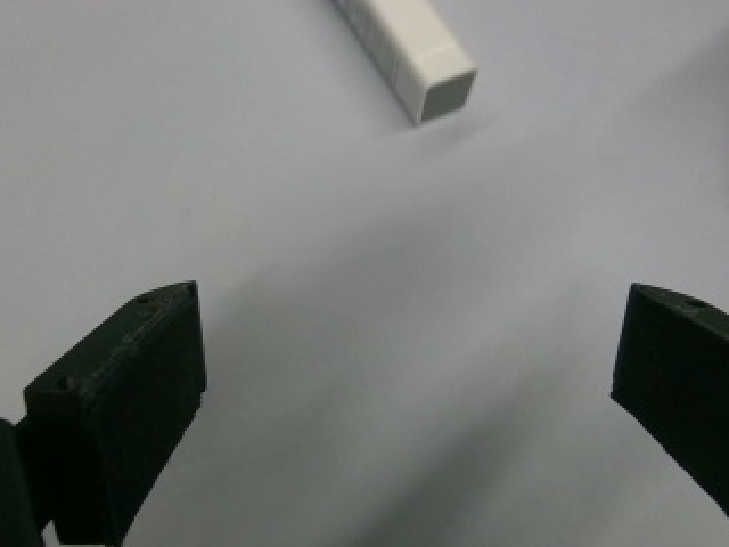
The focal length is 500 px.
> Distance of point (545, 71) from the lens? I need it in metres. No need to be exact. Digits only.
0.18
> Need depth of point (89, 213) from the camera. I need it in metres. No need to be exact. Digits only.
0.15
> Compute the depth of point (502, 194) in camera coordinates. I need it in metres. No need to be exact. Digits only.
0.16
